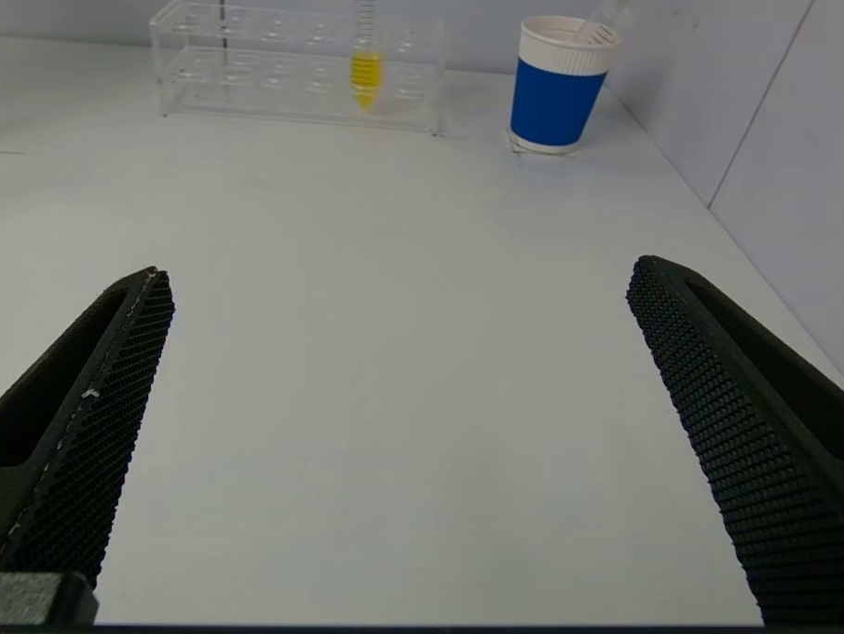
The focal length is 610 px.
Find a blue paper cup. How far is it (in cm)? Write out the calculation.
Pixel: (562, 71)
Endpoints: (557, 153), (573, 17)
Apparent span = √((573 - 557)² + (153 - 17)²) = 137 px
True span ≈ 11.0 cm
Depth = focal length · true span / apparent span = 610 · 11.0 / 137 = 49.0 cm
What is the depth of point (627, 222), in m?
0.423
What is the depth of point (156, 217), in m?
0.388
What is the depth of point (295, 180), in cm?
43.7
